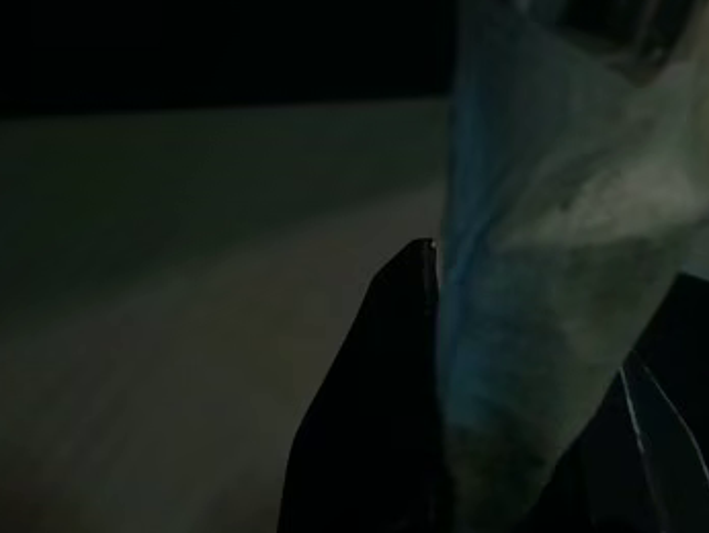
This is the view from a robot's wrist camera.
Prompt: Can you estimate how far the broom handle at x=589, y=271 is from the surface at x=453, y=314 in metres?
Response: 0.011

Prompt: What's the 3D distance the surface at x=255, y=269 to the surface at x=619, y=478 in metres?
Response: 0.894

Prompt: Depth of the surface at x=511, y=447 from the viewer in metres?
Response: 0.065

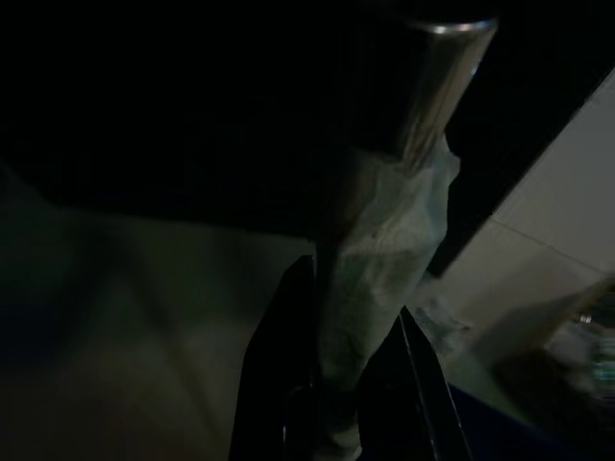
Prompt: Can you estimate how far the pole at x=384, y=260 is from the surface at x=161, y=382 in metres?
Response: 0.829

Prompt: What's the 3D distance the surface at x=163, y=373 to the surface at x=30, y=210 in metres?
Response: 0.507

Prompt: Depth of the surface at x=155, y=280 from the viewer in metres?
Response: 0.822

